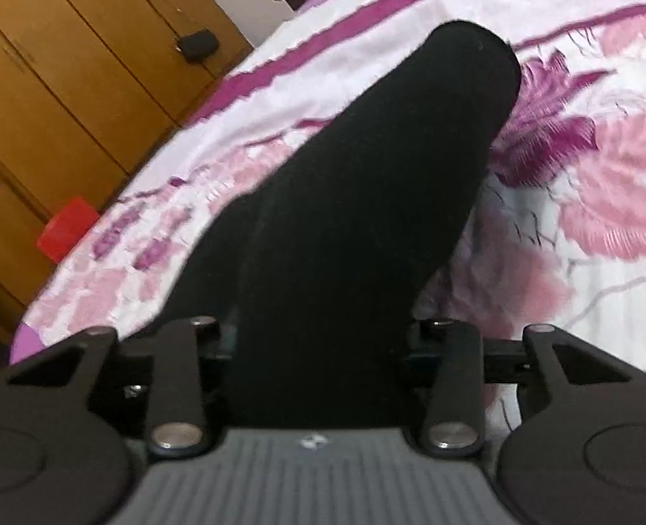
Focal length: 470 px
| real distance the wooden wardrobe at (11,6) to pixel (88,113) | 67.1 cm |
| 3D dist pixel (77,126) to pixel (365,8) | 167.9 cm |
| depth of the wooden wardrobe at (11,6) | 157.1 cm |
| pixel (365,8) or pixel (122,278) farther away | Pixel (365,8) |
